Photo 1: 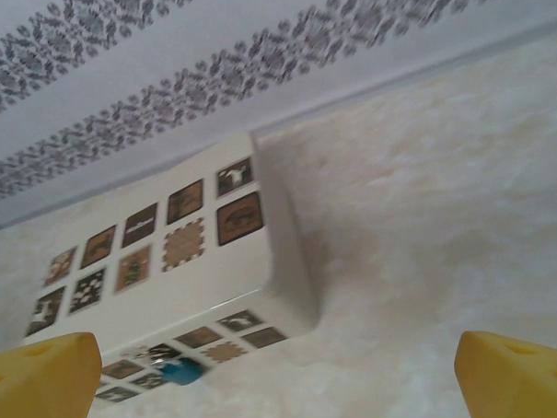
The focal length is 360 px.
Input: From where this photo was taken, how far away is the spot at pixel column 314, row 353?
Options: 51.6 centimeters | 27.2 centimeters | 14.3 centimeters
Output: 27.2 centimeters
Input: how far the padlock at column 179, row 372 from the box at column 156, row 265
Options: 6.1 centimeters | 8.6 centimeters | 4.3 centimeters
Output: 8.6 centimeters
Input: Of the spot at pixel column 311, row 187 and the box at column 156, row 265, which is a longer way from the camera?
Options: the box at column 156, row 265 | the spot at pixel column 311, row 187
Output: the spot at pixel column 311, row 187
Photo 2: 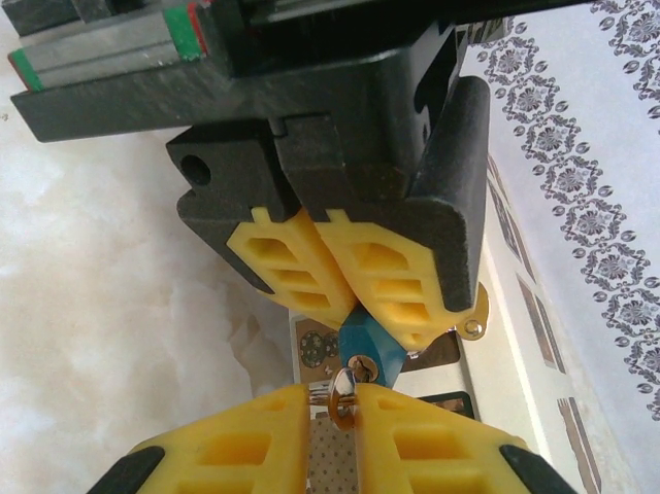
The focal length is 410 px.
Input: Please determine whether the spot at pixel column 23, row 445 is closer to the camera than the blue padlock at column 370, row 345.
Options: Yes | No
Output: No
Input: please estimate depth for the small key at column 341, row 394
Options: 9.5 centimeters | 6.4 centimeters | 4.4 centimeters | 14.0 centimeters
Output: 9.5 centimeters
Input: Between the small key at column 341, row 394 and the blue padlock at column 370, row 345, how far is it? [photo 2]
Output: 1.3 centimeters.
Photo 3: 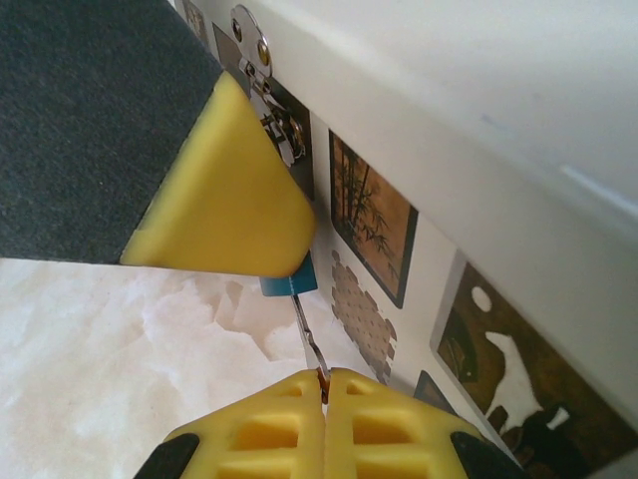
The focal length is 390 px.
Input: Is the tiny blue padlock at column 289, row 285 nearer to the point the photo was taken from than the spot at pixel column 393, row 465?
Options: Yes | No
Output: No
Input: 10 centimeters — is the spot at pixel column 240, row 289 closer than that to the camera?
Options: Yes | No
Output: No
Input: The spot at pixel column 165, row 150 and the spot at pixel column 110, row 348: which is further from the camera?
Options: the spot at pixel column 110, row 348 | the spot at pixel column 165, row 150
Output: the spot at pixel column 110, row 348
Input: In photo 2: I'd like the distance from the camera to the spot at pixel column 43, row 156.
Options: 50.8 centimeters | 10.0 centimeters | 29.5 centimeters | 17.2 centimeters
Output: 17.2 centimeters
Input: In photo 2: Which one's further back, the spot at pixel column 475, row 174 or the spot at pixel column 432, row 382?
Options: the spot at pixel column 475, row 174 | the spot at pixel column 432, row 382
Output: the spot at pixel column 432, row 382
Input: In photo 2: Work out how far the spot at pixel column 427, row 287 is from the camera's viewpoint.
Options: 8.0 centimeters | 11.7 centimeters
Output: 8.0 centimeters
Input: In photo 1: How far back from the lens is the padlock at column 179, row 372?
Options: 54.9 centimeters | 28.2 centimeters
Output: 28.2 centimeters
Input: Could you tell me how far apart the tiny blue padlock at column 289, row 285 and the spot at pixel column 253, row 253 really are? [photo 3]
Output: 1.9 centimeters.
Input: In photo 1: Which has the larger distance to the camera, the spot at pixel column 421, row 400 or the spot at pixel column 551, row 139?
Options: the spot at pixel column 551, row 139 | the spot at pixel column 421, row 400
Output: the spot at pixel column 551, row 139
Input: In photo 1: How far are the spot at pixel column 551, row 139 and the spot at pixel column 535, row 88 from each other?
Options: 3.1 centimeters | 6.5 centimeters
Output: 6.5 centimeters
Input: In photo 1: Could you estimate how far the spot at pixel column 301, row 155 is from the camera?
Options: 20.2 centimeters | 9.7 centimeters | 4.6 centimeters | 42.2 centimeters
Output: 42.2 centimeters
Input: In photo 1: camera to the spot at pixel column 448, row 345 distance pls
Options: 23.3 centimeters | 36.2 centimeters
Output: 23.3 centimeters
